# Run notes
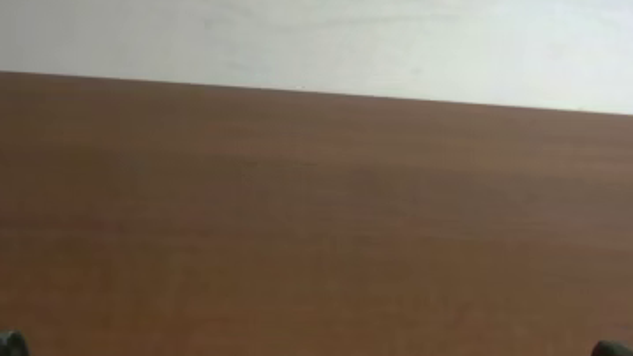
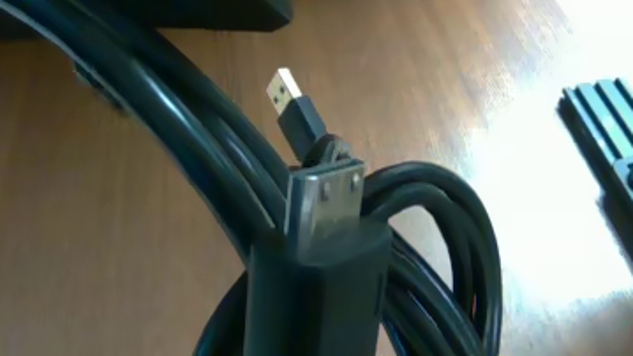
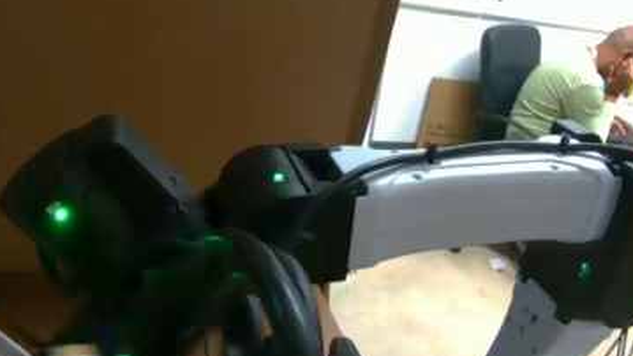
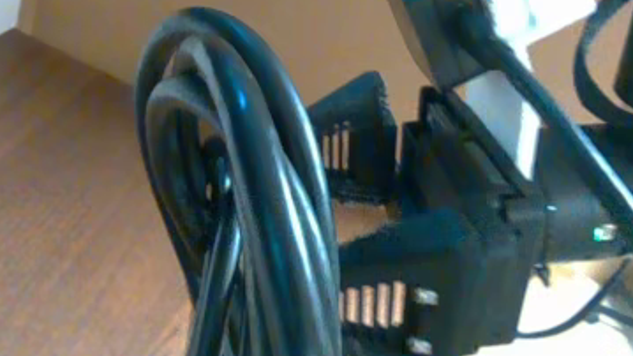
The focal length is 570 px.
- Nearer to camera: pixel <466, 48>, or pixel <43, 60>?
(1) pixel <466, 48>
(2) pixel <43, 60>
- 1
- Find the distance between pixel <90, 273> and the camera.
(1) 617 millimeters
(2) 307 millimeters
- 1
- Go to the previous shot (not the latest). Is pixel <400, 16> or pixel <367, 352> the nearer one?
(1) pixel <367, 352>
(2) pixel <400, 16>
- 1
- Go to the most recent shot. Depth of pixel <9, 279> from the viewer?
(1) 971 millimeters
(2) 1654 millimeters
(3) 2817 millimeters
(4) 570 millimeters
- 4
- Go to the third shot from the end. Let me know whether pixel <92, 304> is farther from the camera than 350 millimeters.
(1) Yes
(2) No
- 1
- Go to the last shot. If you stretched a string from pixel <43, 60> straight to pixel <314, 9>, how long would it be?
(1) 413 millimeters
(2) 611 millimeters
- 1
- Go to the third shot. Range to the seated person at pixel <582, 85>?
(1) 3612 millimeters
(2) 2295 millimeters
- 2
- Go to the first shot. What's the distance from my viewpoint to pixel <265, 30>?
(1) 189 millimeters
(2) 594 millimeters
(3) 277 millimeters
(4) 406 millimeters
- 2
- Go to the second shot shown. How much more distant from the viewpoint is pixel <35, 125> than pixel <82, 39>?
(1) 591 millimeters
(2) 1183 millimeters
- 1
